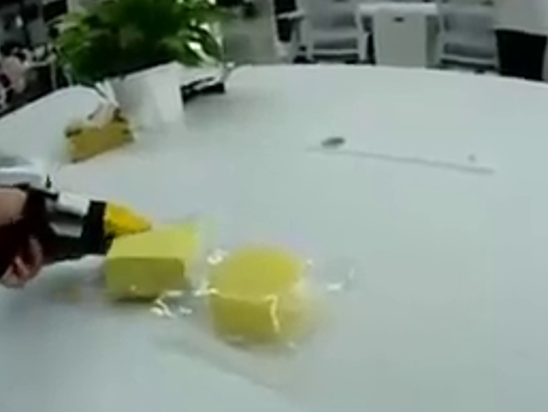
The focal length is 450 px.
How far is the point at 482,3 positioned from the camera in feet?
8.986

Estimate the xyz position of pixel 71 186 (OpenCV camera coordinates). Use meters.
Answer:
(-0.346, -0.042, 0.719)

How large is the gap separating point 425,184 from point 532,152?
20.7 centimetres

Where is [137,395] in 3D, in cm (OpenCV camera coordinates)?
(-10.5, 13.7, 30.5)

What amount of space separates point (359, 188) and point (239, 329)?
261 mm

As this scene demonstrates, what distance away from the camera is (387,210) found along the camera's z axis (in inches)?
19.08

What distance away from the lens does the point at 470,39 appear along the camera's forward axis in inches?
111.41

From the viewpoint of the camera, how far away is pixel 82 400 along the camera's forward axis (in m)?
0.308

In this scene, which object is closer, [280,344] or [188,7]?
[280,344]

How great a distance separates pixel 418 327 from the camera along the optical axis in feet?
1.058

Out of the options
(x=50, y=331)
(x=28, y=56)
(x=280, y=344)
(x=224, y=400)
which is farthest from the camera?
(x=28, y=56)

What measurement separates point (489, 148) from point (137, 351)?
0.539 metres

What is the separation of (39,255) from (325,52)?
3360 mm

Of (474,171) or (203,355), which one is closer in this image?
(203,355)

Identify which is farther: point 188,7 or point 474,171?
point 188,7

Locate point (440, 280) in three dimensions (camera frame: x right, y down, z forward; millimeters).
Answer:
(143, 62, 367)

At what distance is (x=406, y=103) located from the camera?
0.834 m

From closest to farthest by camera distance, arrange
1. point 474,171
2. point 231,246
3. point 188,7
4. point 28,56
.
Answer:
point 231,246 → point 474,171 → point 188,7 → point 28,56

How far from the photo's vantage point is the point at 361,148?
654 mm

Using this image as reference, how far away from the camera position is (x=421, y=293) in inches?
14.03

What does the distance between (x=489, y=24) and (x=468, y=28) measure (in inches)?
6.38

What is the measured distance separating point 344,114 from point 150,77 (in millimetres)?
391

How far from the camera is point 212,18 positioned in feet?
2.915
